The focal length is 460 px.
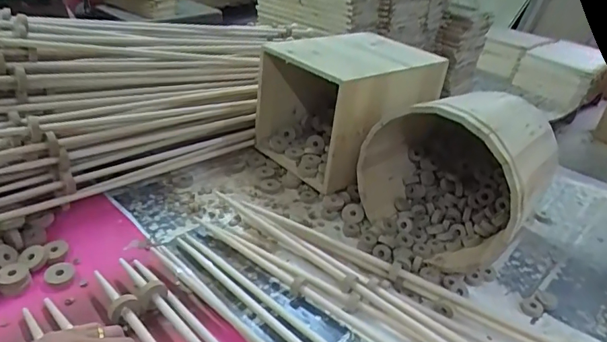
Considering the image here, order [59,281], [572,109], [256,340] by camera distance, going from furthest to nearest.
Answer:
1. [572,109]
2. [59,281]
3. [256,340]

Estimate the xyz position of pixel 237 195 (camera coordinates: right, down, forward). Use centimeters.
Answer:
(-11.1, 4.1, 77.3)

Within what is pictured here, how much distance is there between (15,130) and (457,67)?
1.529 meters

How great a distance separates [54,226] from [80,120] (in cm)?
15.4

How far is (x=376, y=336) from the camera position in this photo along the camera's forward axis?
0.545 metres

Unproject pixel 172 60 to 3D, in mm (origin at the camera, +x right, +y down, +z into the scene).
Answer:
(-213, -180, 750)

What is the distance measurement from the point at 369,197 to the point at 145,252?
336 mm

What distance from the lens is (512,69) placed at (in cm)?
252.5

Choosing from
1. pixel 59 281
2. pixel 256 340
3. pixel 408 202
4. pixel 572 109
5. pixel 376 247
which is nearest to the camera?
pixel 256 340

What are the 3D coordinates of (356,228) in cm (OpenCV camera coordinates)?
(8.2, 8.8, 71.0)

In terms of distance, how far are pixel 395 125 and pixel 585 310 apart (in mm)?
345

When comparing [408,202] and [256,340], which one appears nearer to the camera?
[256,340]

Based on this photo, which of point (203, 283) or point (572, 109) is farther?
point (572, 109)

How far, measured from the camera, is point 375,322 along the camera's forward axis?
556mm

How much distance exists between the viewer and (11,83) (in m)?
0.655

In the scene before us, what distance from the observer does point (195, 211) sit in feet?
2.391

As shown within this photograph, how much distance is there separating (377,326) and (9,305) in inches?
16.96

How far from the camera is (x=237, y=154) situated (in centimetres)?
84.5

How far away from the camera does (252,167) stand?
2.715 feet

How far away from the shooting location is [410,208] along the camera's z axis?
0.712m

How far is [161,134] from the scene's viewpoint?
751 millimetres

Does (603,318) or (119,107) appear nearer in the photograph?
(603,318)

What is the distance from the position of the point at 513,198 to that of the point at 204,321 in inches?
15.25
